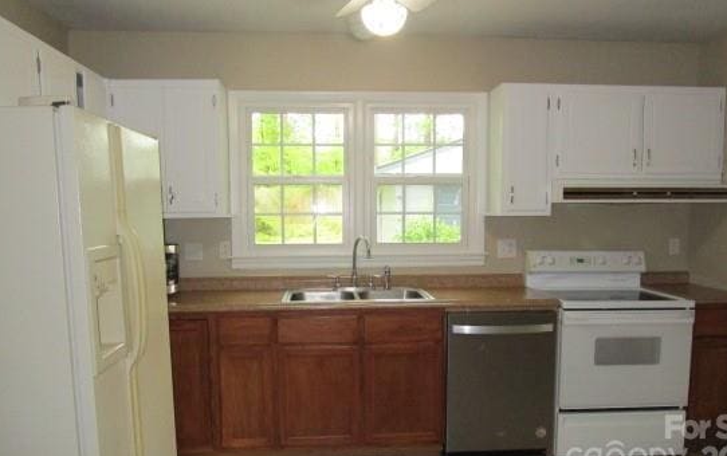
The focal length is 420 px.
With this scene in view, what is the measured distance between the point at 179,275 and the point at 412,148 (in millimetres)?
1819

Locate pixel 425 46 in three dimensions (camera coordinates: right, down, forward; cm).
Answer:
(43, -124, 284)

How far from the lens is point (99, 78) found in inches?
97.2

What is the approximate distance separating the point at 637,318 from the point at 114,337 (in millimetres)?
2601

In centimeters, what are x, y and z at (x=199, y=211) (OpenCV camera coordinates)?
(-101, -10, 260)

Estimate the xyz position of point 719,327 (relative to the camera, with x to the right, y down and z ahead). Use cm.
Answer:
(214, 60, 246)

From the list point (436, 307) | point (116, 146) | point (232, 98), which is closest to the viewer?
point (116, 146)

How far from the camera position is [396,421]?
2.42 m

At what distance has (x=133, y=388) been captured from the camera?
1434 mm

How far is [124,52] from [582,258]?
3.37 metres

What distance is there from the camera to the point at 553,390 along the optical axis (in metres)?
2.41

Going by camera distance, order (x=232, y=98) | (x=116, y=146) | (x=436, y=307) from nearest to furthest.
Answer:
1. (x=116, y=146)
2. (x=436, y=307)
3. (x=232, y=98)

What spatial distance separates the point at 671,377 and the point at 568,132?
1582mm

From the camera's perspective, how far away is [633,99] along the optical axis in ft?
8.55

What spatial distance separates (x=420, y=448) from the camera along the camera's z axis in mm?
2462

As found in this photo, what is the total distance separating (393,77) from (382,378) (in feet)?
6.41

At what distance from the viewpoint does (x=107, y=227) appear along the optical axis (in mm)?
1305

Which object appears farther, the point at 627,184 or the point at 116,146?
the point at 627,184

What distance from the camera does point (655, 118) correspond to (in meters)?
2.62

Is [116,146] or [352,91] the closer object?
[116,146]

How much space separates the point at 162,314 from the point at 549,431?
219 cm

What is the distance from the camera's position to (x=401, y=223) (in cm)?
298
